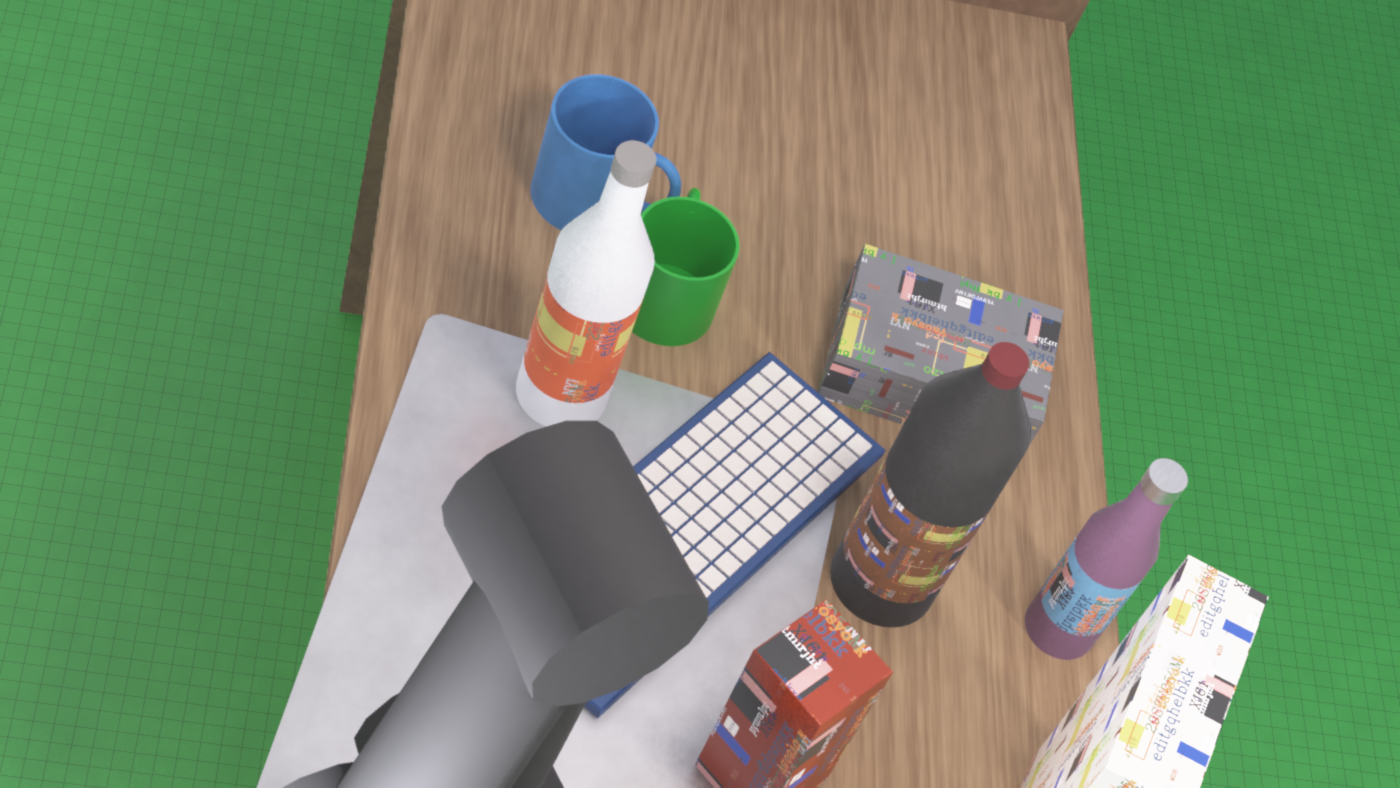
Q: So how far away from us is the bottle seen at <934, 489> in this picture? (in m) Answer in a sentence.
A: From the look of it, the bottle seen at <934, 489> is 1.7 meters from the camera.
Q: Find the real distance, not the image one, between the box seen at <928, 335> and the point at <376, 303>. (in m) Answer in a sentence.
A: A straight line from the box seen at <928, 335> to the point at <376, 303> would be 0.5 meters long.
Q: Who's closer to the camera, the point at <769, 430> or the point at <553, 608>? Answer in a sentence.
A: Comparing the point at <769, 430> with the point at <553, 608>, the nearer to the camera is the point at <553, 608>.
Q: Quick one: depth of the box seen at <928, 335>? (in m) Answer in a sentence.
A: The box seen at <928, 335> has a depth from the camera of 2.0 meters.
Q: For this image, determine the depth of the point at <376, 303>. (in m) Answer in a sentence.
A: The estimated depth of the point at <376, 303> from the camera is 1.9 meters.
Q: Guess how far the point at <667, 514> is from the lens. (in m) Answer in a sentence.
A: From the viewpoint of this photo, the point at <667, 514> is 1.9 meters away.
